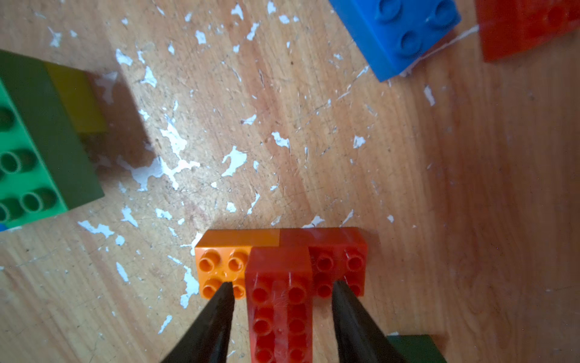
Q1. Say how far the tool tip is from the orange brick @ (219, 266).
A1. Approx. 0.042 m.

Q2. how far left-right is the long red lego brick @ (279, 302) relative to the hand
A2. Left 0.003 m.

Q3. what is distance of the long red lego brick @ (279, 302) to the camera
A3. Approx. 0.096 m.

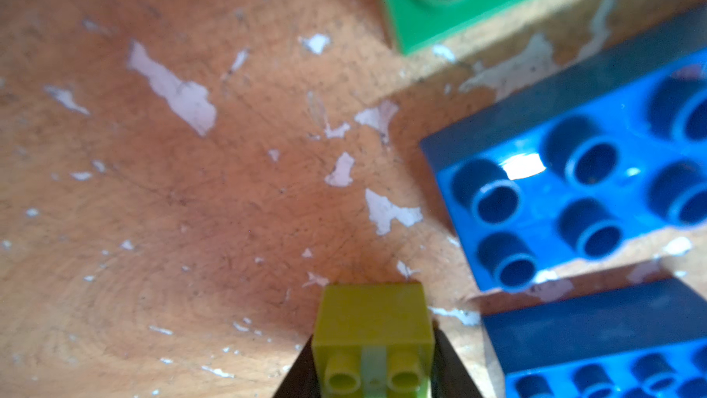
Q4. Say how far the tool tip is from the small lime brick @ (371, 318).
A4. Approx. 0.028 m.

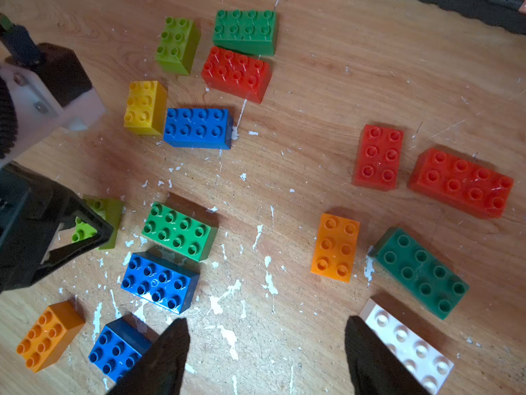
Q5. Say how far the tool tip is from the white brick @ (408, 343).
A5. Approx. 0.140 m.

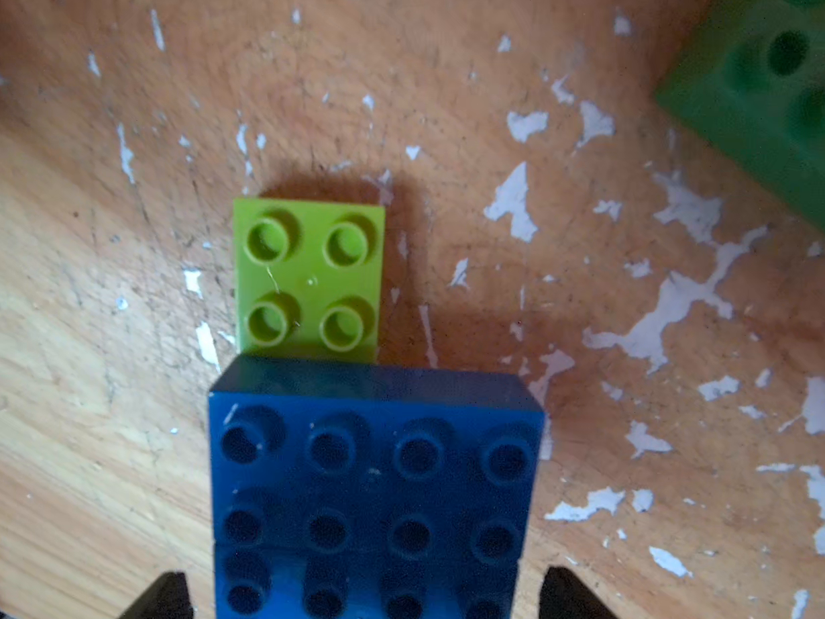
Q6. Say how far the tool tip is from the lime brick.
A6. Approx. 0.066 m.

